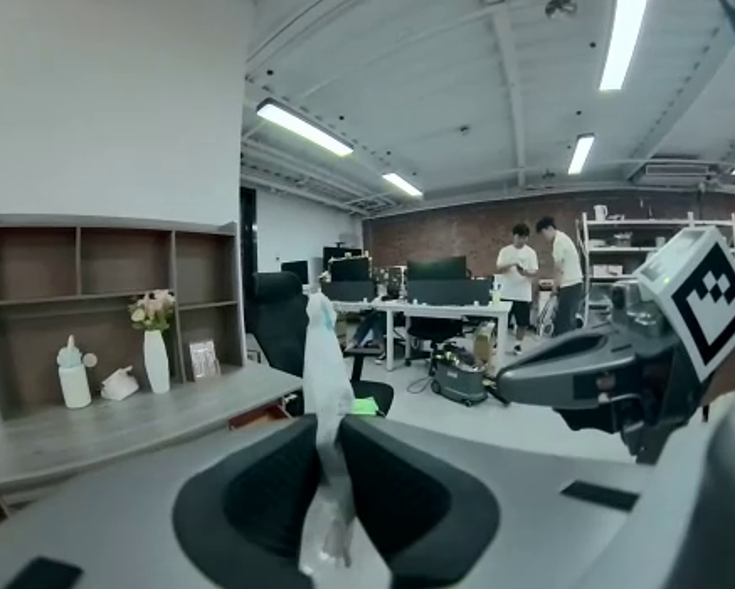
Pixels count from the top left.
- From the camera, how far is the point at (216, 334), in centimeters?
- It's 95.1 centimeters away.
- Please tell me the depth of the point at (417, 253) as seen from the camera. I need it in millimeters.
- Its depth is about 5168 millimeters.
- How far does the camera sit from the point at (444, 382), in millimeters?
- The point at (444, 382) sits about 2162 millimeters away.
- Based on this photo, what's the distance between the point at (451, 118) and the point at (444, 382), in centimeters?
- About 283.8 centimeters apart.
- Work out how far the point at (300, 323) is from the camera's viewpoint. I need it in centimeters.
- Roughly 144.7 centimeters.
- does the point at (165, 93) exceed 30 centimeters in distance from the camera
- Yep
